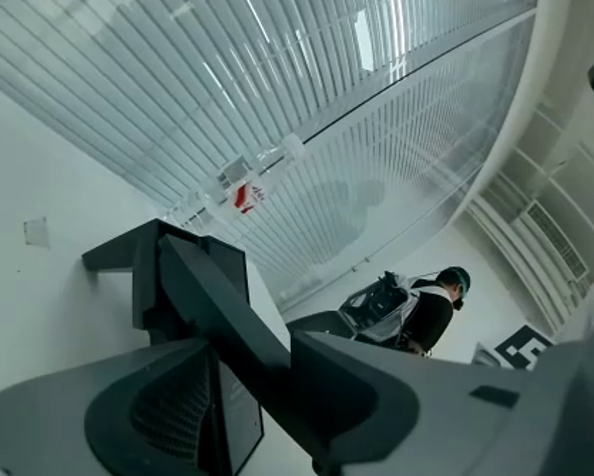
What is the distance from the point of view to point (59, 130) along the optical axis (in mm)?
150

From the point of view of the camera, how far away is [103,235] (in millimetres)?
161

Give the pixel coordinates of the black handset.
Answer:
(208, 288)

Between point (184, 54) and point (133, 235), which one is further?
point (184, 54)

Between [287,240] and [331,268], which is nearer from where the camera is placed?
[287,240]

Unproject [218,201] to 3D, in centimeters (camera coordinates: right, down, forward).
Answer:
(-9.2, -4.4, 24.1)

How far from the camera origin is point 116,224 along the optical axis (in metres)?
0.19

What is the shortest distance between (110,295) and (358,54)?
526mm

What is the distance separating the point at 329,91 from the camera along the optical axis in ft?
1.22

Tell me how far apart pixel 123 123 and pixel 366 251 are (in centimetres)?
127.2

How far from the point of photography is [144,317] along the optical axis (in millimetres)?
97

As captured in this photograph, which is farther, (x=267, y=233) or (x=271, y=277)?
(x=271, y=277)

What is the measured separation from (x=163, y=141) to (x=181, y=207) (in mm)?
123

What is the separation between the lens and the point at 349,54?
1.072 ft

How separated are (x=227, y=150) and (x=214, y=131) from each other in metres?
0.05

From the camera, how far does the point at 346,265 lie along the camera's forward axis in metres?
1.29

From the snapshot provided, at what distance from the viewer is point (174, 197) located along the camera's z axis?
1.137 feet

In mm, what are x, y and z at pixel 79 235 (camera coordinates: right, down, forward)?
(-192, -1, 131)
